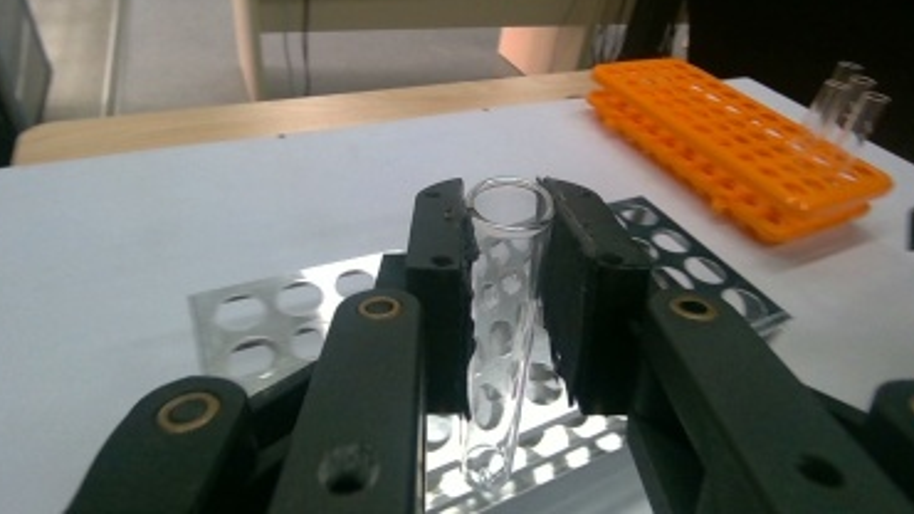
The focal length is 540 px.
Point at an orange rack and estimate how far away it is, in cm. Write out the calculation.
Pixel: (747, 156)
Edge pixels: (593, 76), (847, 220)
Size in the image = √((847 - 593)² + (220 - 76)²) = 292 px
Real size ≈ 24.3 cm
Depth = focal length × real size / size in the image = 540 × 24.3 / 292 = 44.9 cm
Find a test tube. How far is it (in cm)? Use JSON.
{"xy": [510, 203], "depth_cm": 10.5}
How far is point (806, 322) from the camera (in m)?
0.348
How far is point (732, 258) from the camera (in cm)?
39.3
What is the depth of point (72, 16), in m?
2.313
